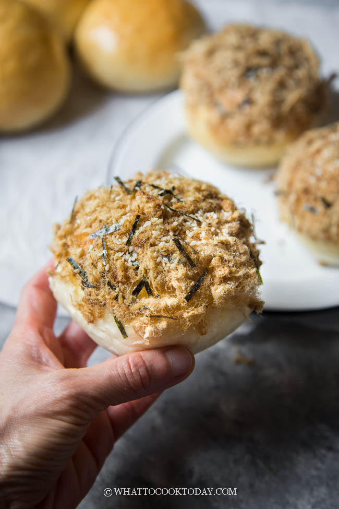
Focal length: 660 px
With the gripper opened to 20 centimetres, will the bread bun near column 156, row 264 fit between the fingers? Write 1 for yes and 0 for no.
1
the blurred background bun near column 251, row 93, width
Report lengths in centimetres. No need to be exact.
9
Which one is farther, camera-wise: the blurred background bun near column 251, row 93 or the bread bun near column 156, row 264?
blurred background bun
